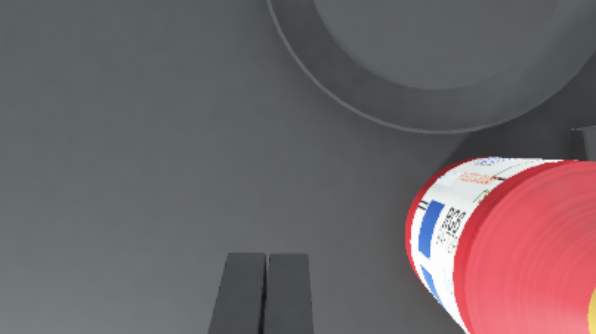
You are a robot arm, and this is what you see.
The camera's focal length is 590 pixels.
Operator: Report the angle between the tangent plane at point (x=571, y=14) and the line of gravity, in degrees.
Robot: 59°
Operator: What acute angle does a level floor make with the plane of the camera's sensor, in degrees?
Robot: 2°
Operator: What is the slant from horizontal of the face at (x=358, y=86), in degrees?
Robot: 32°
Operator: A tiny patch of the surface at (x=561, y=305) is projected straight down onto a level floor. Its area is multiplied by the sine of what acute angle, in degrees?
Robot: 37°
